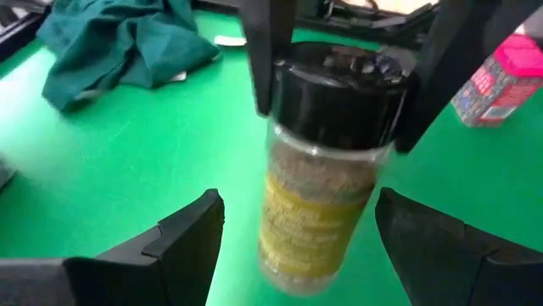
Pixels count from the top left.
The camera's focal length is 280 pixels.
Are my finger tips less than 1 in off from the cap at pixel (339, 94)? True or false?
false
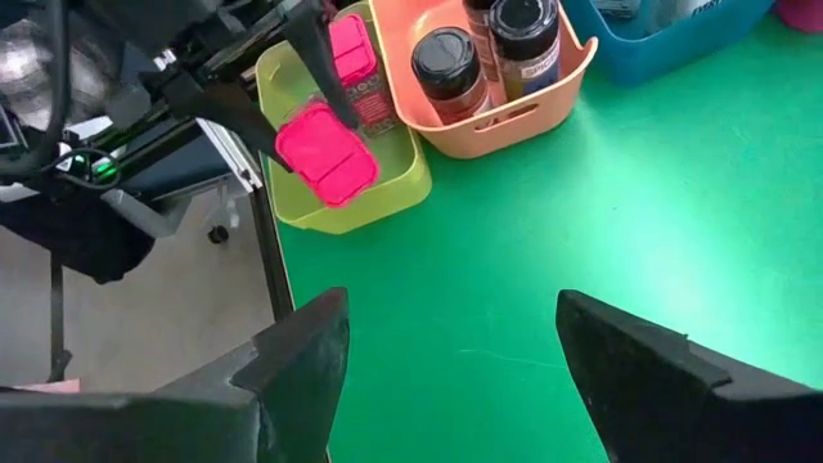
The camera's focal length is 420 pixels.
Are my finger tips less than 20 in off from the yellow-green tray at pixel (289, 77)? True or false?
true
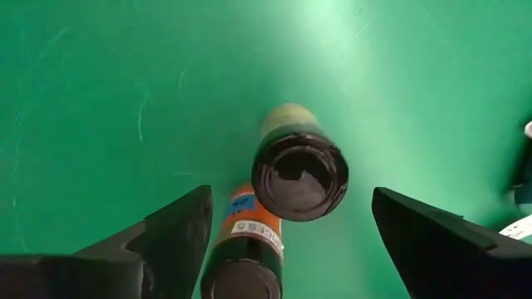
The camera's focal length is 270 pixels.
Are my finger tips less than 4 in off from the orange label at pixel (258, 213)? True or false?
true
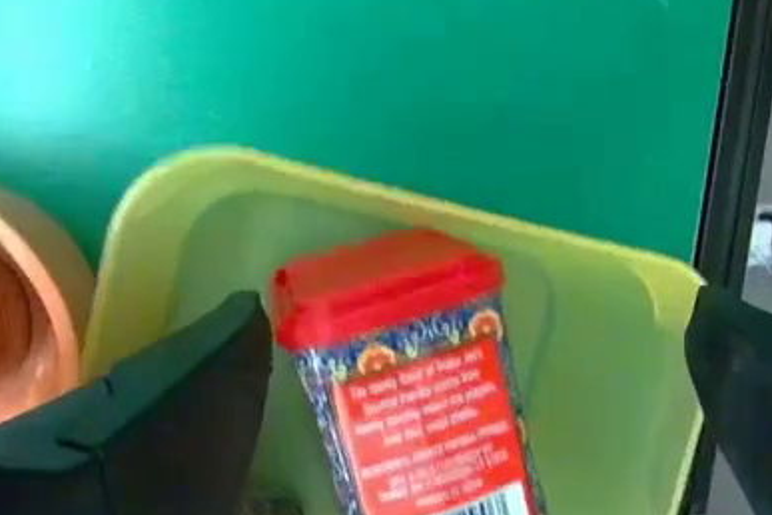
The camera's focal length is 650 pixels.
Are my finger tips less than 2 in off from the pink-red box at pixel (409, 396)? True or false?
true
